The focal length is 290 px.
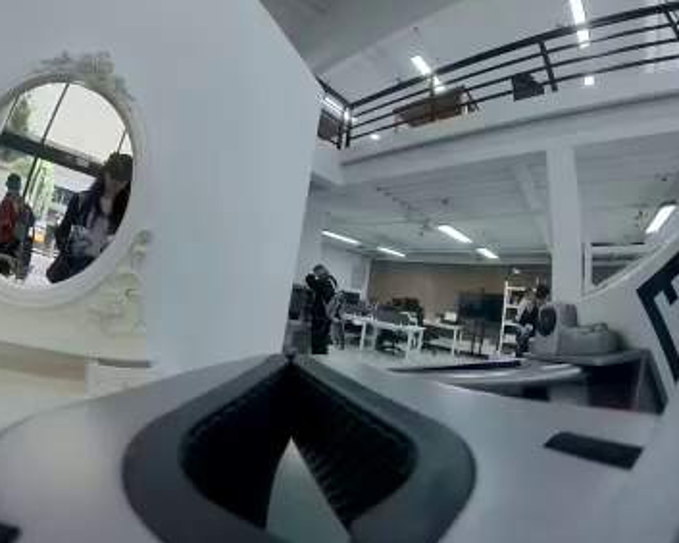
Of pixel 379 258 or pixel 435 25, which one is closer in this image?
pixel 435 25

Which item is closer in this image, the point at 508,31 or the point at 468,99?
the point at 468,99

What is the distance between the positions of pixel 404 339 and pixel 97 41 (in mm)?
6337

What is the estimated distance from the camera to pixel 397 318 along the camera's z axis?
20.114 feet

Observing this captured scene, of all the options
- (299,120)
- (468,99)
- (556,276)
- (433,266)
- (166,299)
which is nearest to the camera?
(166,299)

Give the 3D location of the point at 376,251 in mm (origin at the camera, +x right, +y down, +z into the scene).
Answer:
(701, -376, 5581)

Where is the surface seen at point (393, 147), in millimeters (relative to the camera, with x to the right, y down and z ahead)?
(647, -1395, 3110)

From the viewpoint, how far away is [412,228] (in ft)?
16.846

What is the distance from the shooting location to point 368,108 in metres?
3.590

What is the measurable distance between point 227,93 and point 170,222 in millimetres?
500

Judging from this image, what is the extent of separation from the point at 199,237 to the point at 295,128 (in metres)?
0.620

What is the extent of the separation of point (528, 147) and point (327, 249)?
362.1 cm

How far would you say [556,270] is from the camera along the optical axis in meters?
1.932

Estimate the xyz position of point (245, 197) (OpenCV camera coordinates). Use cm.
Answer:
(-32.7, -25.3, 94.7)

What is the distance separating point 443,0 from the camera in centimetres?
294.3

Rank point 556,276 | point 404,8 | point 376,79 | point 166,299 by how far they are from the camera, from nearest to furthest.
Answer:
point 166,299
point 556,276
point 404,8
point 376,79

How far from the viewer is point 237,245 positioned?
0.945m

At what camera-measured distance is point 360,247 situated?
5437mm

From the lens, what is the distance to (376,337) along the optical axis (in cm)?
622.1

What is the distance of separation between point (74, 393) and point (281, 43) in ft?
4.643

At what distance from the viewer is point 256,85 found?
0.917m

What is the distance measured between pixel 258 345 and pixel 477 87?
3.513 meters

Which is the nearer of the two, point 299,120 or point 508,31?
point 299,120
